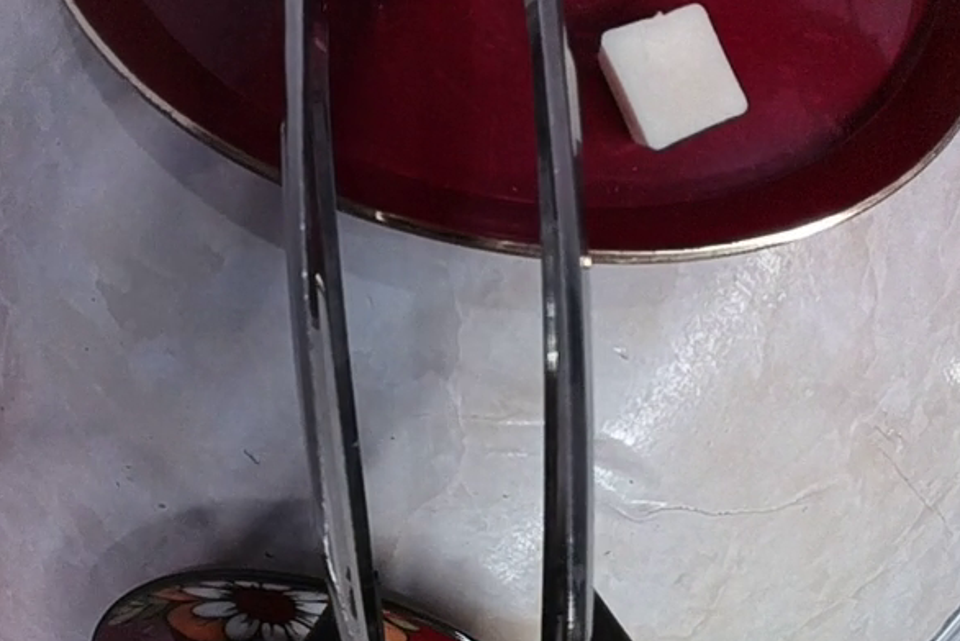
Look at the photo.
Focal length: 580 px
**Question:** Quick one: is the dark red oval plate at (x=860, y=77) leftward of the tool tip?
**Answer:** No.

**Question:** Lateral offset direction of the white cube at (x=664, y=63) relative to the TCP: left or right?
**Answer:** Right.

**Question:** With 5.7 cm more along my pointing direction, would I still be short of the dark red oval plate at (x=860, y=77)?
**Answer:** Yes.

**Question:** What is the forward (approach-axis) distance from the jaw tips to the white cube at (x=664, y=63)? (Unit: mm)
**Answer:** 60 mm.

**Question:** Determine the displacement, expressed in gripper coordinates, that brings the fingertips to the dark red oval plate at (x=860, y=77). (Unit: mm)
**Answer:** Right by 114 mm / up by 90 mm / forward by 80 mm.

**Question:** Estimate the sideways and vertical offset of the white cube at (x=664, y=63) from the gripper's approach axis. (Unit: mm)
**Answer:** Right by 43 mm / up by 85 mm.

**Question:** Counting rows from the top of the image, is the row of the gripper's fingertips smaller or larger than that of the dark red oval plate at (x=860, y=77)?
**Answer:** Larger.

